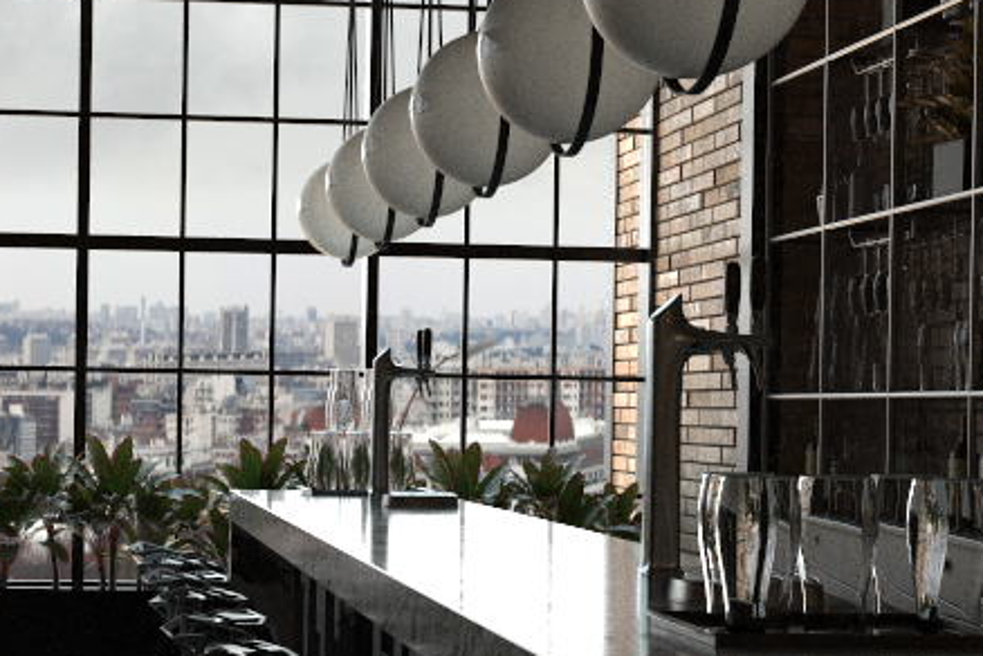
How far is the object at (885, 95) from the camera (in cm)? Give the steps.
Edge pixels: (885, 55), (883, 135)
True span ≈ 25.6 cm
Apparent span = √((885 − 883)² + (135 − 55)²) = 80 px
Focal length ≈ 1990 px
Distance = focal length × true span ÷ apparent span = 1990 × 25.6 ÷ 80 = 636.8 cm
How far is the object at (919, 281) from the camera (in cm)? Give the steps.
Edge pixels: (925, 244), (912, 309)
True span ≈ 21.6 cm
Apparent span = √((925 − 912)² + (309 − 244)²) = 66 px
Distance = focal length × true span ÷ apparent span = 1990 × 21.6 ÷ 66 = 651.3 cm
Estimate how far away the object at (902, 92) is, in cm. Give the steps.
Edge pixels: (902, 53), (897, 133)
True span ≈ 25.2 cm
Apparent span = √((902 − 897)² + (133 − 53)²) = 80 px
Distance = focal length × true span ÷ apparent span = 1990 × 25.2 ÷ 80 = 626.9 cm
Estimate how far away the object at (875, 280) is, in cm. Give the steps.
Edge pixels: (875, 239), (881, 311)
True span ≈ 23.5 cm
Apparent span = √((881 − 875)² + (311 − 239)²) = 72 px
Distance = focal length × true span ÷ apparent span = 1990 × 23.5 ÷ 72 = 649.5 cm
